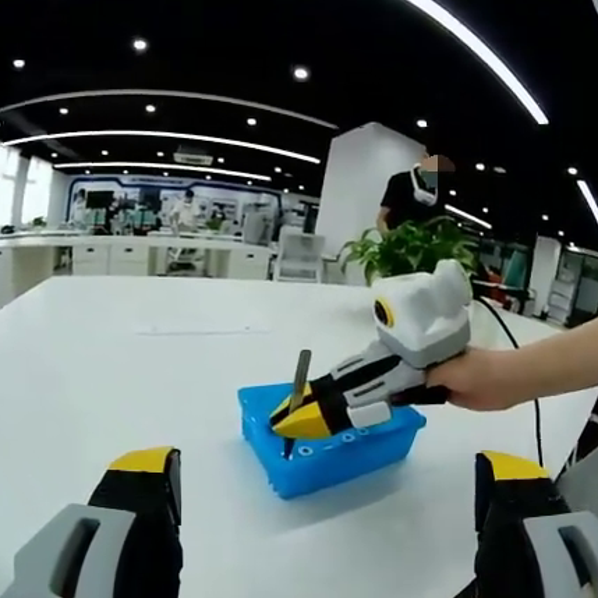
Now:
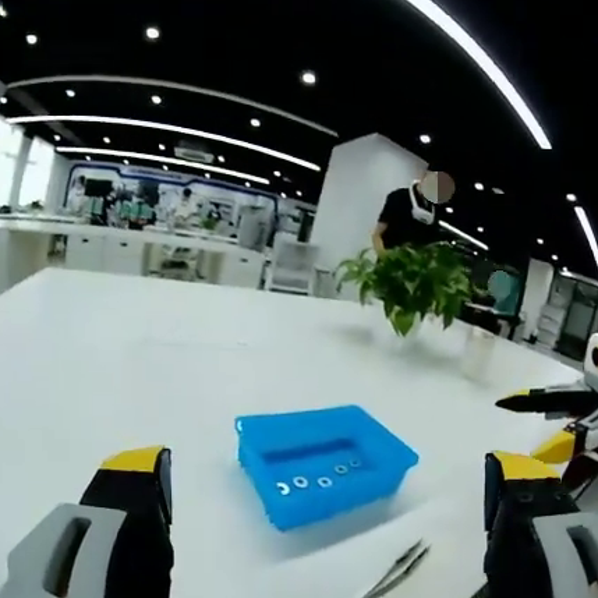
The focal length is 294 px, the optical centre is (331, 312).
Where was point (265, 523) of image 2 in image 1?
[269, 492]
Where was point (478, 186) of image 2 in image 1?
[479, 166]
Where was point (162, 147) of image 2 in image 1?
[161, 154]
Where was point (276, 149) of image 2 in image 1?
[275, 146]
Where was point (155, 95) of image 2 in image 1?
[149, 104]
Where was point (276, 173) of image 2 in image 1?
[277, 169]
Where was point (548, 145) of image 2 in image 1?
[545, 120]
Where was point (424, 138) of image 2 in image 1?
[421, 123]
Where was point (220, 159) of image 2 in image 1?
[220, 161]
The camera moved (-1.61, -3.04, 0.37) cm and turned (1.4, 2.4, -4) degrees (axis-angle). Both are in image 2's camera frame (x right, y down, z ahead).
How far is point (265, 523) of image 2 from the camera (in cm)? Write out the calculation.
Same point in image 1: (269, 492)
Lens distortion: too large to triangulate
Depth ~ 21.2 cm
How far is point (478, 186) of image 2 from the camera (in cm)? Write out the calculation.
Same point in image 1: (479, 166)
Lens distortion: too large to triangulate
Depth ~ 376.3 cm
